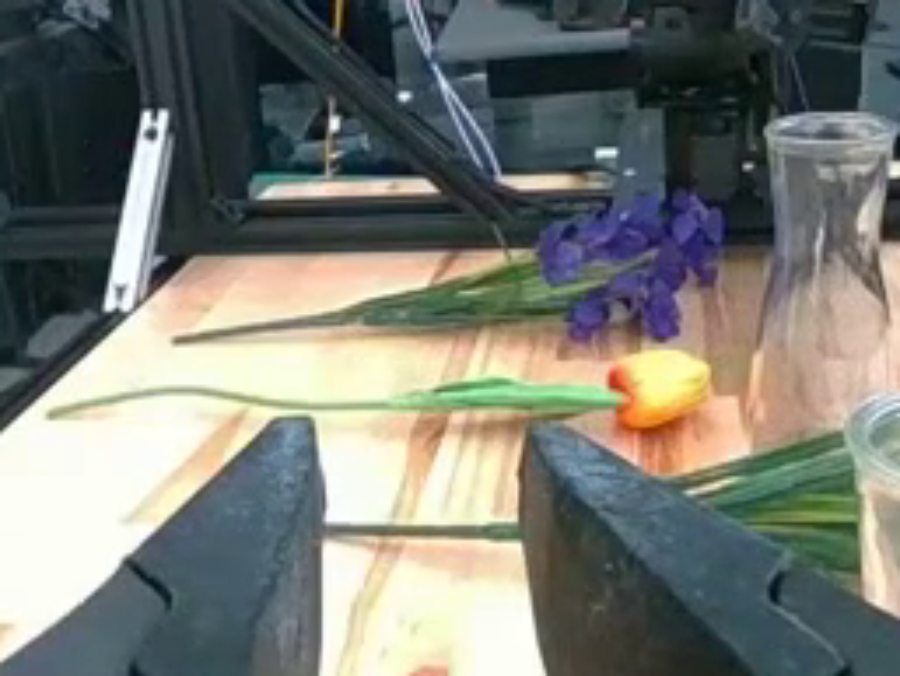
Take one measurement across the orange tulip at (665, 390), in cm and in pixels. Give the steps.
Real span: about 4.0 cm
Edge pixels: (618, 390), (709, 390)
Apparent span = 709 - 618 = 91 px
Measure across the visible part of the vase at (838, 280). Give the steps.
Real span: about 4.6 cm
Edge pixels: (770, 279), (885, 281)
Apparent span = sqrt((885 - 770)^2 + (281 - 279)^2) = 115 px
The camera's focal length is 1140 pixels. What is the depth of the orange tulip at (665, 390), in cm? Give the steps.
Distance from the camera = focal length * real span / apparent span = 1140 * 4.0 / 91 = 50.1 cm
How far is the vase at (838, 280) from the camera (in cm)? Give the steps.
Distance from the camera = focal length * real span / apparent span = 1140 * 4.6 / 115 = 45.6 cm
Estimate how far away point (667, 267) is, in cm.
57.1
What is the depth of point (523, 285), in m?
0.642
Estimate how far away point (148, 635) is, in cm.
6.5
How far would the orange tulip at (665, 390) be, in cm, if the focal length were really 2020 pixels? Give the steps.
Distance from the camera = focal length * real span / apparent span = 2020 * 4.0 / 91 = 88.8 cm
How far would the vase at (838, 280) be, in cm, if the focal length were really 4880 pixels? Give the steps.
Distance from the camera = focal length * real span / apparent span = 4880 * 4.6 / 115 = 195.2 cm
